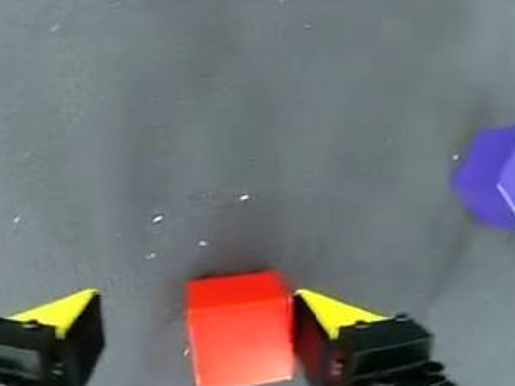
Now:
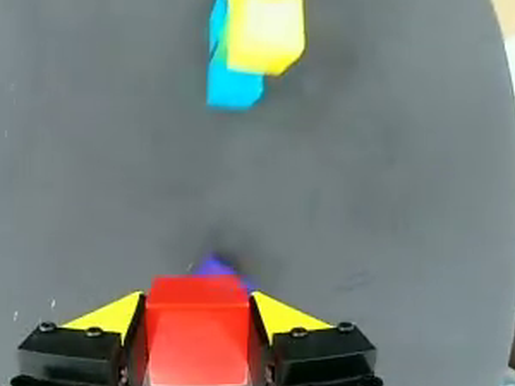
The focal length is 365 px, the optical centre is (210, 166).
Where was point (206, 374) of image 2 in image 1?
moved
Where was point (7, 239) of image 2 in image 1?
[157, 64]
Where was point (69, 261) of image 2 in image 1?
[280, 110]
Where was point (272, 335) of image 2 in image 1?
on the gripper
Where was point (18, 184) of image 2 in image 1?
out of view
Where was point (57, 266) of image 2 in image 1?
[255, 118]
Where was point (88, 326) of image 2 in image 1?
on the gripper
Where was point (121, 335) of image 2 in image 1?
on the gripper
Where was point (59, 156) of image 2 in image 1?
out of view
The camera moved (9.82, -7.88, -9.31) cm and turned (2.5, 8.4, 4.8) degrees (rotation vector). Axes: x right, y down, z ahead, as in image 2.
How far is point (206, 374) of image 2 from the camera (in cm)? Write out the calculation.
Match in image 1: it moved, so can't triangulate
Estimated depth: about 10.2 cm
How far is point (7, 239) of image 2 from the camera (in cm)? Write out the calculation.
Match in image 1: (157, 64)
Lens distortion: too large to triangulate
Estimated depth: about 21.7 cm
